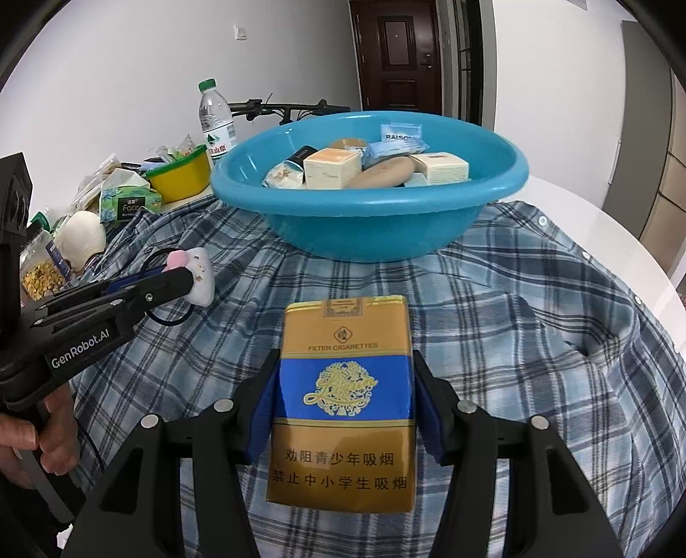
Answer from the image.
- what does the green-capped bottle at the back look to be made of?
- Clear plastic
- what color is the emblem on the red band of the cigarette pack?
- Gold, but the band is blue
- Now find how far the surface at (143, 290) is from the surface at (236, 238). (Unit: centimetres) Return JSON.
- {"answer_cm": 20.8}
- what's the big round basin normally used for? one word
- Washing
- Between the surface at (330, 389) and the blue basin at (369, 214), which is further from where the shot was taken? Return JSON.
- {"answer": "blue basin at (369, 214)"}
